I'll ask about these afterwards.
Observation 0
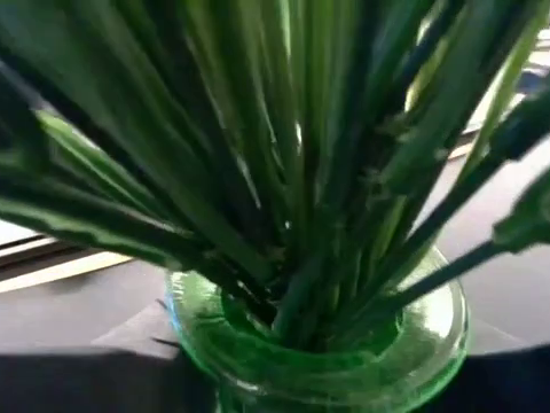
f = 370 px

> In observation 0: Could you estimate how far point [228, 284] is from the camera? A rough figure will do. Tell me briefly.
The depth is 3 inches.
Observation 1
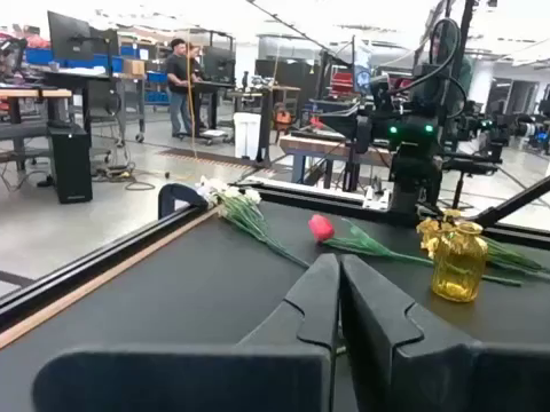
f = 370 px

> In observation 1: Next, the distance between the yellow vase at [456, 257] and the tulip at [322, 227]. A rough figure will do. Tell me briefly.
About 9 inches, straight-line.
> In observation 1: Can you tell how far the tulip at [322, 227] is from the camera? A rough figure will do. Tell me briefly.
The depth is 24 inches.
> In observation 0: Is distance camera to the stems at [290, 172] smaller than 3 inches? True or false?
true
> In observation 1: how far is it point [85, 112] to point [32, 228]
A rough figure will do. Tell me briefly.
Somewhere around 76 inches.
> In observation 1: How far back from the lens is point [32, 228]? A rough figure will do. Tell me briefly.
Approximately 109 inches.
